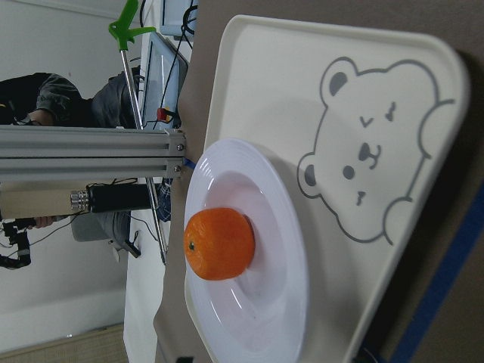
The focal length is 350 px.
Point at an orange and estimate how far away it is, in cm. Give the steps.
Position in the image: (219, 243)
Edges: (219, 208), (219, 279)
Size in pixels = 279 - 208 = 71 px
Real size ≈ 6.7 cm
Depth = focal length × real size / size in pixels = 350 × 6.7 / 71 = 33.0 cm
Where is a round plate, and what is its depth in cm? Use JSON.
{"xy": [251, 314], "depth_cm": 35.2}
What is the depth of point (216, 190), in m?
0.36
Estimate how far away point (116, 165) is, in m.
0.46
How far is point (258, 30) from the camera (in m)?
0.32
